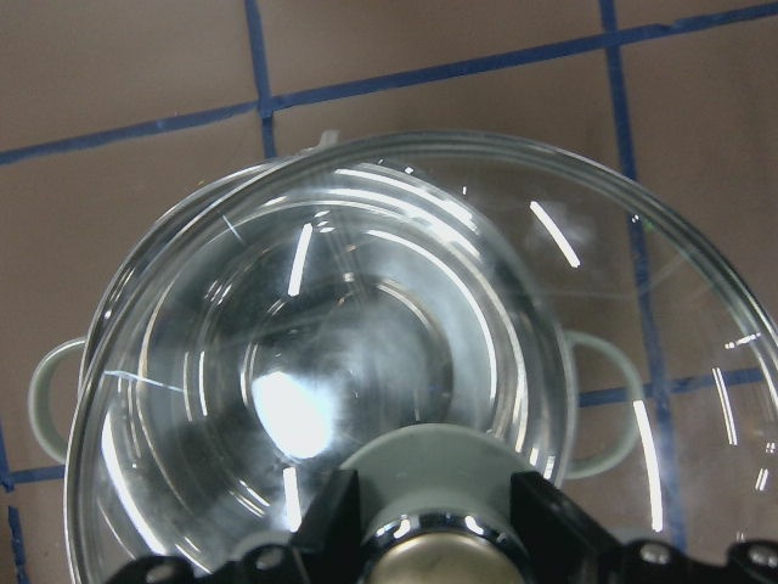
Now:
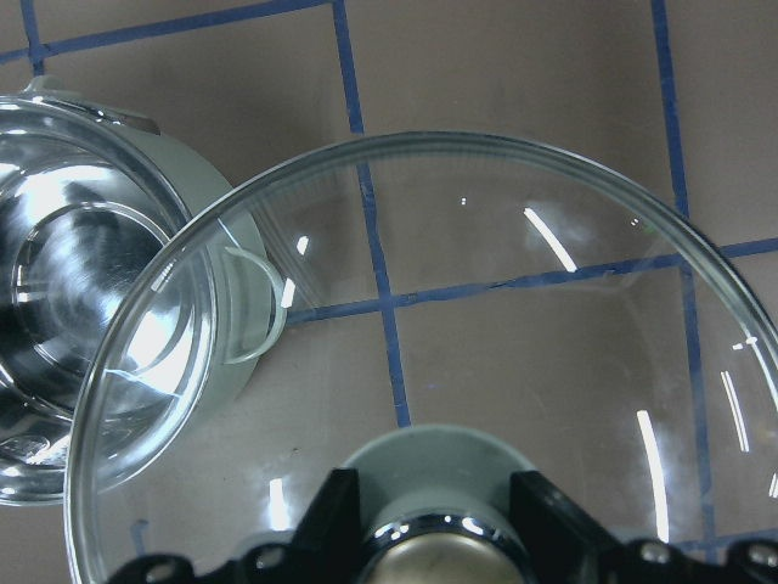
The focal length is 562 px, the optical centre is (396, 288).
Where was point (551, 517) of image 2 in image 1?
on the gripper
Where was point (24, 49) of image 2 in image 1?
[253, 102]
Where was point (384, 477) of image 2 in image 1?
moved
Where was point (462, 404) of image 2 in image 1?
[755, 508]
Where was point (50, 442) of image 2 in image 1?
hidden
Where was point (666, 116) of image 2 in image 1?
out of view
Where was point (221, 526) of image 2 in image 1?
out of view
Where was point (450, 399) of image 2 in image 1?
[740, 502]
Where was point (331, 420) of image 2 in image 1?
hidden
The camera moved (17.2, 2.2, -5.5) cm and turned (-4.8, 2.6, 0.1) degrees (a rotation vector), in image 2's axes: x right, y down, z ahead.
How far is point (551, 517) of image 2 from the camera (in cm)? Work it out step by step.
Match in image 1: it moves with the camera, so can't triangulate
Estimated depth ≈ 12.2 cm
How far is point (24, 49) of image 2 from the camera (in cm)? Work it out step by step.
Match in image 1: (253, 102)
Lens distortion: small
Without the rotation = (253, 102) rotated by (4.8, -2.6, -0.1) degrees = (220, 46)
Shift in x = 220 − 24 = 196 px
Pixels from centre = 220 − 396 = -176 px
Depth = (focal length × move right − pixels from centre × move ahead) ÷ shift = (562 × 17.2 − (-176) × (-5.5)) ÷ 196 = (9666.4 − 968) ÷ 196 = 8698.4 ÷ 196 = 44.4 cm
